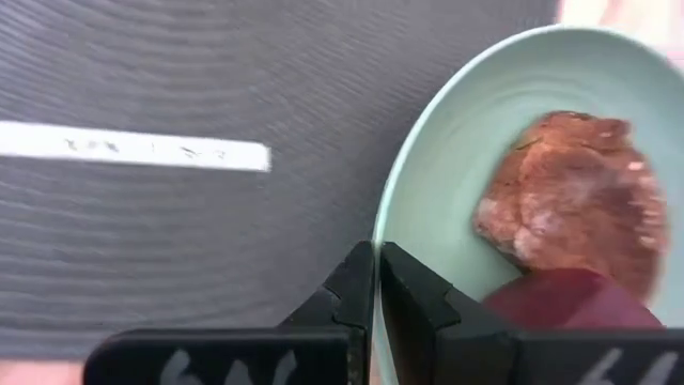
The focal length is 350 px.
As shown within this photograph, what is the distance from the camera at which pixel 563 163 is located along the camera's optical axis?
0.436ft

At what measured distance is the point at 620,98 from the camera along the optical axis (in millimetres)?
146

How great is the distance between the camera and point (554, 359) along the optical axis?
35mm

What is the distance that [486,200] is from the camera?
0.14 meters

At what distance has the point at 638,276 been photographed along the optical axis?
136mm

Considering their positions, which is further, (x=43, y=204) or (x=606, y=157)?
(x=606, y=157)

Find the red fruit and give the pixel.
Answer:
(571, 305)

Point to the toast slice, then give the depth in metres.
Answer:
(571, 187), 0.133 metres

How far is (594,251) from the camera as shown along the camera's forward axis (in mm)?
134

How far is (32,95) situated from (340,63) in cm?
9.8

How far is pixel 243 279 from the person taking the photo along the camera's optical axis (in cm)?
12.2

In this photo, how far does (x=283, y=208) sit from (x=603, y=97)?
0.463ft

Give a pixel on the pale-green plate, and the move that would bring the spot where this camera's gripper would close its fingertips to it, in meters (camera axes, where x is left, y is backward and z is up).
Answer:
(449, 160), offset (-0.029, -0.021, 0.032)

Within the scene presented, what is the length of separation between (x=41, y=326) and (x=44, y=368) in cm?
1.3

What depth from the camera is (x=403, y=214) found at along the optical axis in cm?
11.9

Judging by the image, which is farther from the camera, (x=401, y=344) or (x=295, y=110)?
(x=295, y=110)

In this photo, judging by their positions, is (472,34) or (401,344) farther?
(472,34)

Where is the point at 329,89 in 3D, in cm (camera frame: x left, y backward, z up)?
(0.6, -13.1, 4.0)

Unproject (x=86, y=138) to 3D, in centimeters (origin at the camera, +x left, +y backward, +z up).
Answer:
(7.9, -10.4, 1.8)

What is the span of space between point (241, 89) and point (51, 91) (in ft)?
0.18
